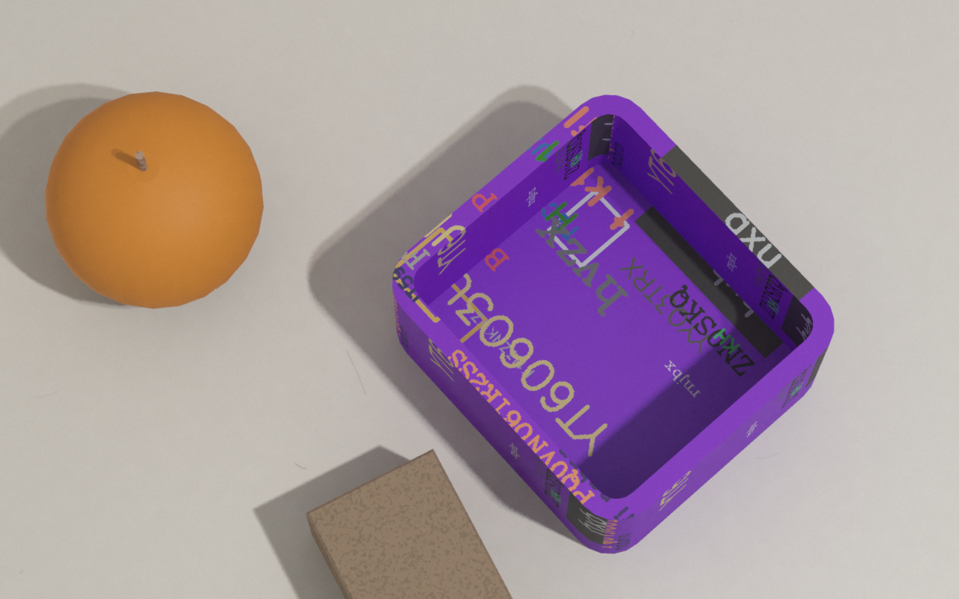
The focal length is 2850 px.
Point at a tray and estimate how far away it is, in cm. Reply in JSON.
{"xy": [610, 322], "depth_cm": 85.2}
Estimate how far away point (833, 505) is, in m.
0.839
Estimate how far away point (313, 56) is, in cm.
88.0
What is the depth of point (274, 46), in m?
0.881
